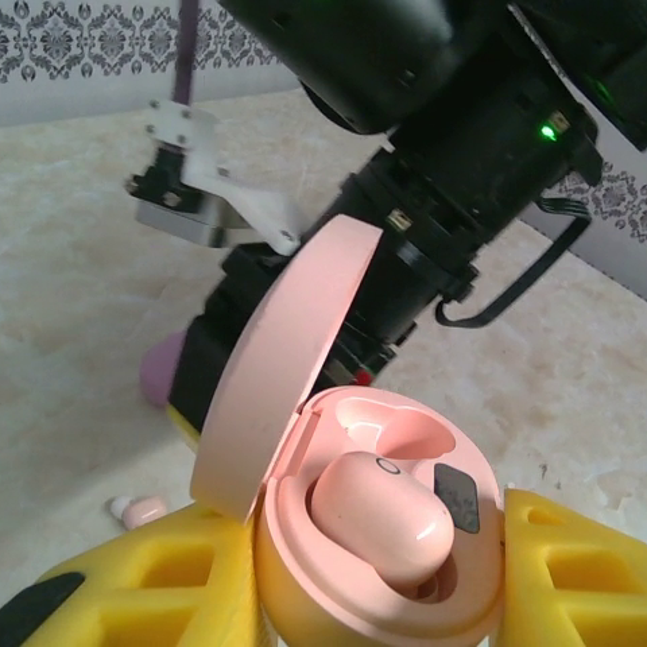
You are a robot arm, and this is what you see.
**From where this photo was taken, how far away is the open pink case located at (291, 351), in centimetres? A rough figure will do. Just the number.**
7

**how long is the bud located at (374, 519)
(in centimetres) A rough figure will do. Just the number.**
2

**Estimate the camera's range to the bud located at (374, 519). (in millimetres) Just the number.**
71

